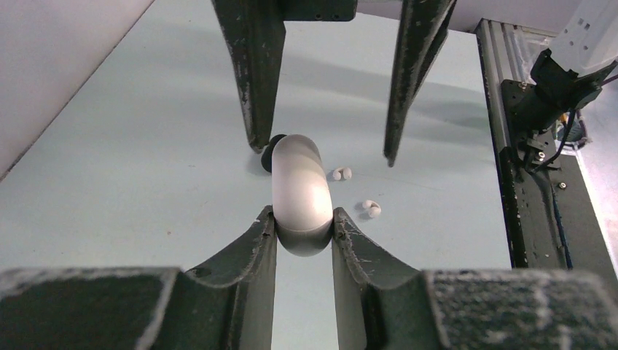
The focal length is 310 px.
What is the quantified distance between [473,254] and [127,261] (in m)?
0.446

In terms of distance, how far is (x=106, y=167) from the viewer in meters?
0.450

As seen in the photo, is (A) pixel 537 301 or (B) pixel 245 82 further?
(B) pixel 245 82

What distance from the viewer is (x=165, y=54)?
58.3 cm

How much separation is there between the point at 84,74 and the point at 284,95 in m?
0.348

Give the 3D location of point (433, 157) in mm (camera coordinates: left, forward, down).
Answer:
(-196, 504, -29)

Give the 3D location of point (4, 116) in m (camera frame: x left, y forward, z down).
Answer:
(0.422, 0.428, -0.081)

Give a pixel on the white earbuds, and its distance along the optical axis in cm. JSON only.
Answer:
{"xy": [341, 174], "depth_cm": 47.2}

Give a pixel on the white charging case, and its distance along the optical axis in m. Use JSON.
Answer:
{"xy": [299, 186], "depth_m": 0.126}

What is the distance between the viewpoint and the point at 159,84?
21.34 inches

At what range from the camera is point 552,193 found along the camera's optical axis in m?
0.473

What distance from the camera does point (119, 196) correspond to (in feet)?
1.405

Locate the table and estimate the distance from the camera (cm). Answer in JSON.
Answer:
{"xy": [146, 183], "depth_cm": 44.1}

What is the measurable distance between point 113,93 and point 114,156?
13.3 centimetres

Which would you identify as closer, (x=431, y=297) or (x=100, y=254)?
(x=431, y=297)

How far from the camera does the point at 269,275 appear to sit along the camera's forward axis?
94 millimetres

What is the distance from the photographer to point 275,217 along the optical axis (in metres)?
0.126

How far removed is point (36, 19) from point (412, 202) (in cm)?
60.1

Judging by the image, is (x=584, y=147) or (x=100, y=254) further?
(x=584, y=147)

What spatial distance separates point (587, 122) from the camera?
1.858 feet
